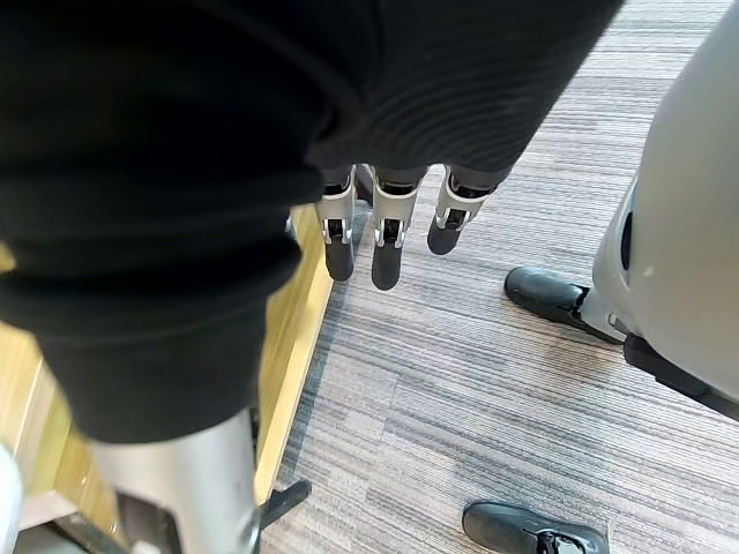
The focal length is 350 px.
(1) How far from the camera would you say point <495, 491> is?
Solution: The range from the camera to point <495, 491> is 49.9cm.
(2) Looking at this photo, is point <38, 300> or point <620, 450> farther from where the picture was taken?
Solution: Of point <38, 300> and point <620, 450>, the camera is farther from point <620, 450>.
(3) What depth would a depth sensor at the camera report for point <403, 203>?
Solution: The camera is separated from point <403, 203> by 13.8cm.
(4) how about point <412, 507>, is it farther than 30cm from the camera
Solution: yep
(5) Does point <614, 81> lie beyond 30cm of the camera?
Solution: yep
(6) Where along the depth axis is point <730, 312>, counting from the camera?
Solution: The camera's distance to point <730, 312> comes out to 11.4cm.
(7) how far away is point <730, 312> from point <38, 300>
Solution: The 3D distance between point <38, 300> and point <730, 312> comes to 17.8cm.
